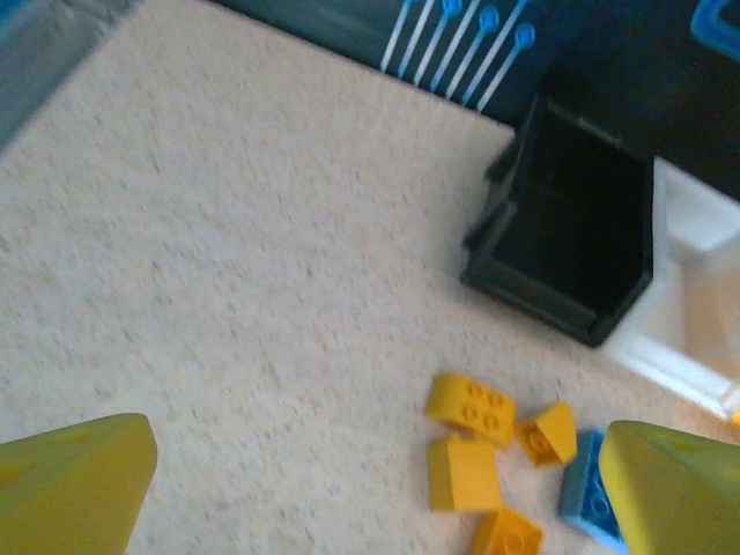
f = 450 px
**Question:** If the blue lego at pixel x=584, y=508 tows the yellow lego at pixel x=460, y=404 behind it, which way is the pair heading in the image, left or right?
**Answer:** Right

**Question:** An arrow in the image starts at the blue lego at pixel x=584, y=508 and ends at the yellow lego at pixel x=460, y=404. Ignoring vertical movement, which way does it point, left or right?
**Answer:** Left

